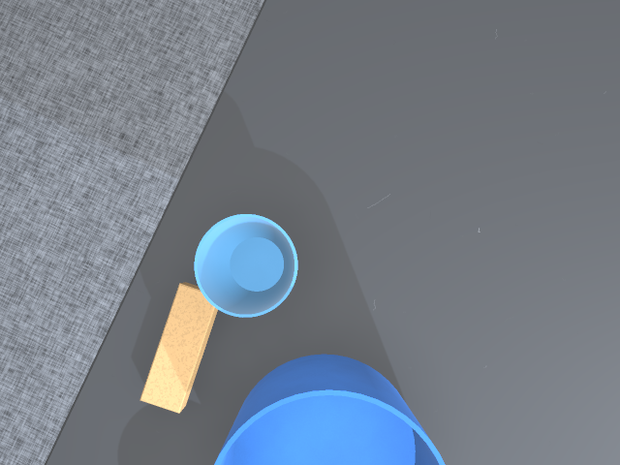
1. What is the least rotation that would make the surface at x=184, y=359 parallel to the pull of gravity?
~90 deg.
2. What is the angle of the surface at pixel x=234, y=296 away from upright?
~12 deg.
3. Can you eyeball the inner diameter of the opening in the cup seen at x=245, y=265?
~5.4 cm.
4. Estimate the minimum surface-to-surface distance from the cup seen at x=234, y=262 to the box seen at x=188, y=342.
~0.6 cm.
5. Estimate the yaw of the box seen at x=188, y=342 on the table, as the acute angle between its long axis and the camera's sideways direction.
~72 deg.
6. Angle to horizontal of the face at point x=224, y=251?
~74 deg.
